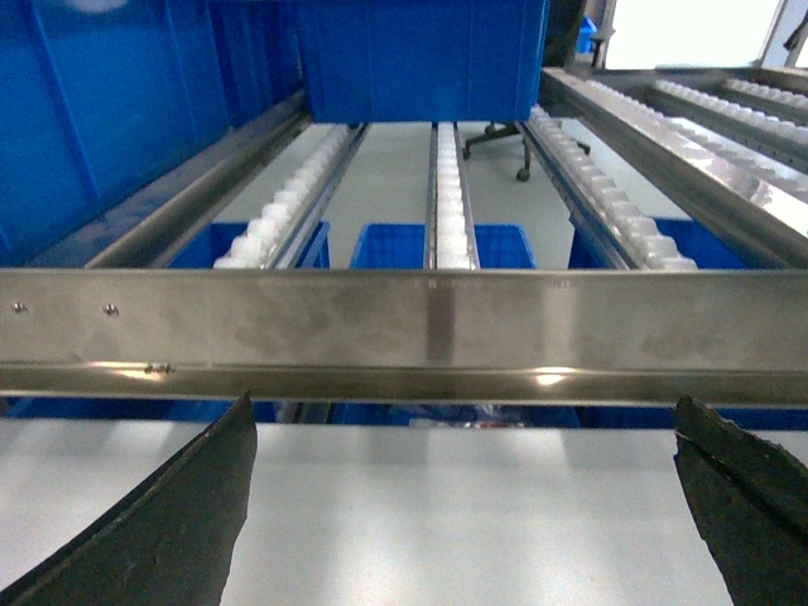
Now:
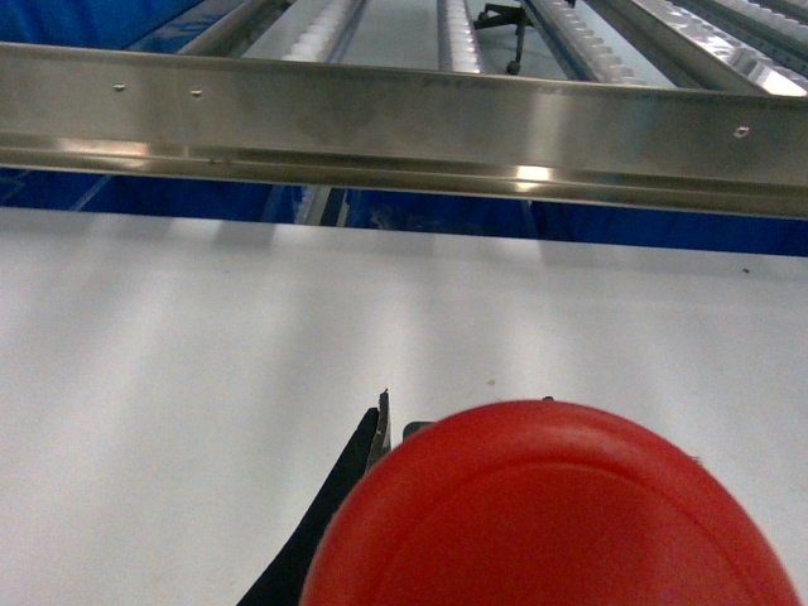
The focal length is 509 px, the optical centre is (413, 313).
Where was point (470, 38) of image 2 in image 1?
[459, 192]
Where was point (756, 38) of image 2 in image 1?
[781, 158]
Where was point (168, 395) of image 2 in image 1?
out of view
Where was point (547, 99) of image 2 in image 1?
[552, 293]
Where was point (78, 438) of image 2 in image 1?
out of view
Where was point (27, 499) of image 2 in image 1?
out of view
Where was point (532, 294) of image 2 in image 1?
[557, 516]
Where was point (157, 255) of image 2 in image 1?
[85, 479]
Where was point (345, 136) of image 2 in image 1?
[295, 347]
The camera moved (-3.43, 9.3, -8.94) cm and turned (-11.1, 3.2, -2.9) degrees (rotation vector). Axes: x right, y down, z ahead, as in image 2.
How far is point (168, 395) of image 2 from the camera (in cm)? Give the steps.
In image 1: out of view, so can't triangulate
Depth: about 38.2 cm
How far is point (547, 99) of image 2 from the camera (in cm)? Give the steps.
In image 1: (552, 293)
Lens distortion: small
Without the rotation = (552, 293) rotated by (11.1, -3.2, 2.9) degrees = (528, 200)
Disparity in y = 200 - 99 = 101 px
Pixels from centre = 200 - 313 = -113 px
Depth = (focal length * move down - pixels from centre * move ahead) / disparity = (509 * 9.3 - (-113) * (-8.94)) / 101 = (4733.7 - 1010.22) / 101 = 3723.48 / 101 = 36.9 cm
